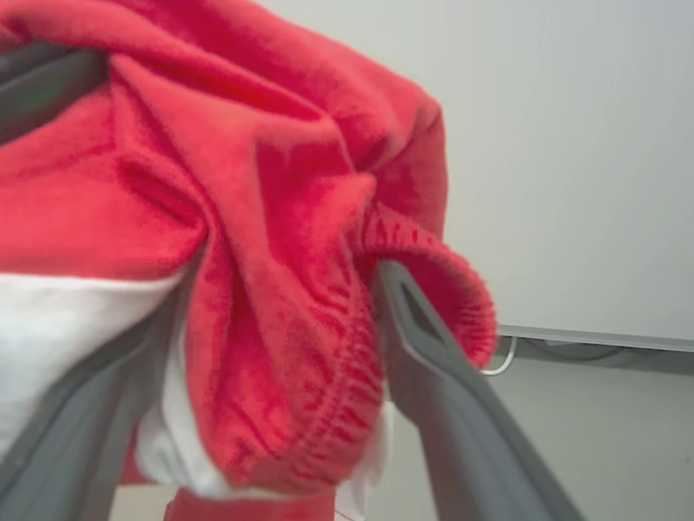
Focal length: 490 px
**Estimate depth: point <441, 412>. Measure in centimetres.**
~7.4 cm

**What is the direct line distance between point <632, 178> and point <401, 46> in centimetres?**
~30.2 cm

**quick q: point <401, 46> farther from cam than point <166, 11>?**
yes

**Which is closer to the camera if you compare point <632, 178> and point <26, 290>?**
point <26, 290>

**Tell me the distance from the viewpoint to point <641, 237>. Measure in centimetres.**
~61.5 cm

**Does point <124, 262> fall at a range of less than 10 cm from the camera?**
yes

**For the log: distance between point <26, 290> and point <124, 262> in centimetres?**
~1.4 cm

